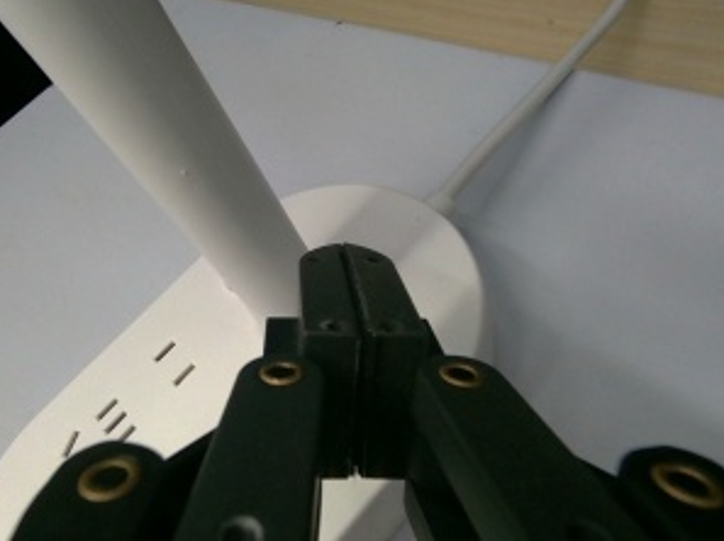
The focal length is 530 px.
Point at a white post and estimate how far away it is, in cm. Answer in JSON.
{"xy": [74, 3], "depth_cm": 7.7}
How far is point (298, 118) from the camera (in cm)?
26.3
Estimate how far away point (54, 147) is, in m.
0.347
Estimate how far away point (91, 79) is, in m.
0.085
